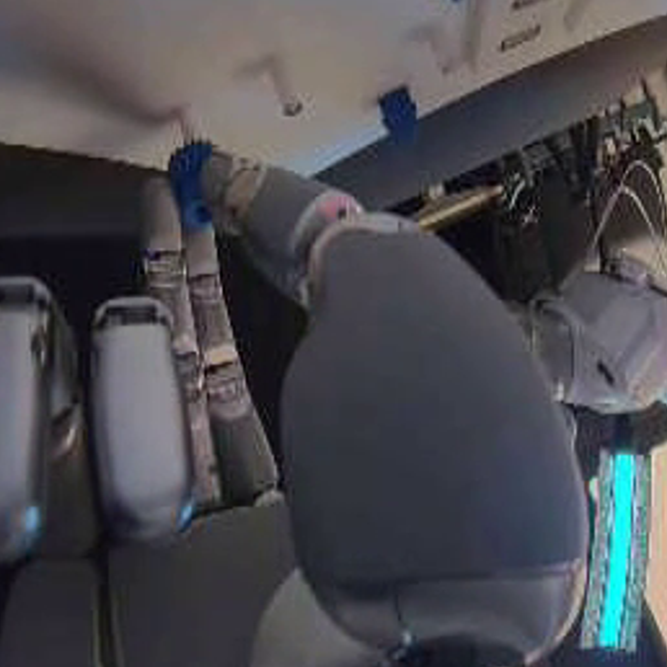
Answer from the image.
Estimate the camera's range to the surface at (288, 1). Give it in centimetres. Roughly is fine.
Approx. 9 cm.

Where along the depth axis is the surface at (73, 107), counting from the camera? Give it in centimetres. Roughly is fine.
Approx. 9 cm.

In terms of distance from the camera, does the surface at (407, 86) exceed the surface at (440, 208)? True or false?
False.

